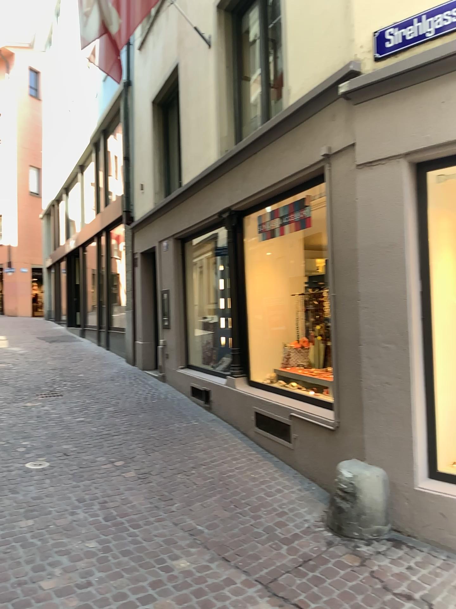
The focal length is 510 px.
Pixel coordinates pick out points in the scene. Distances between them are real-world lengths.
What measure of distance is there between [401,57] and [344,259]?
1428mm

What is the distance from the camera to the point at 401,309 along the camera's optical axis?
11.6 ft

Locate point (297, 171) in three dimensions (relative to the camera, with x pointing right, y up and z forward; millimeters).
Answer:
(608, 1174, 4535)

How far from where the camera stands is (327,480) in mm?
4117

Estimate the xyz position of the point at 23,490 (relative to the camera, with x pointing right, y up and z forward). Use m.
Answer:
(-1.69, -1.54, 4.18)

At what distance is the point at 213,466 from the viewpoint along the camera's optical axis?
15.8 ft

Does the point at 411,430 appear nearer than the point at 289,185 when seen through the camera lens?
Yes

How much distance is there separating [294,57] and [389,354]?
2.75 m

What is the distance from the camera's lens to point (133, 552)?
329cm

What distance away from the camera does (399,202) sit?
3533 mm

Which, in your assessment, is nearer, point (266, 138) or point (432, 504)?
point (432, 504)

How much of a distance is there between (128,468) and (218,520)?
1.33 metres

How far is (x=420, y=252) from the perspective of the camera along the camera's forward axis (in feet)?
11.4

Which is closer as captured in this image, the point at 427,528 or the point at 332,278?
the point at 427,528

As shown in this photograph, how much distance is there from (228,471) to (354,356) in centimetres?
171

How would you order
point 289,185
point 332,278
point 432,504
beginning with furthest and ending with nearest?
point 289,185
point 332,278
point 432,504

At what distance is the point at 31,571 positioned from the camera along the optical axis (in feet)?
9.92

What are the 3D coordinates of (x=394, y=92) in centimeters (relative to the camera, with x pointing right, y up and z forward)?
(115, 146, 352)

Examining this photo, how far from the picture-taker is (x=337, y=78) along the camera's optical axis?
3.77 meters

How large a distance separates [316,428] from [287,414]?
19.3 inches

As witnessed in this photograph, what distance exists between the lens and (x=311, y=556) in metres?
3.27

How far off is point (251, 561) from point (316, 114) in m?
3.43

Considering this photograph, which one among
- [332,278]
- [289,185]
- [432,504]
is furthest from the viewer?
[289,185]
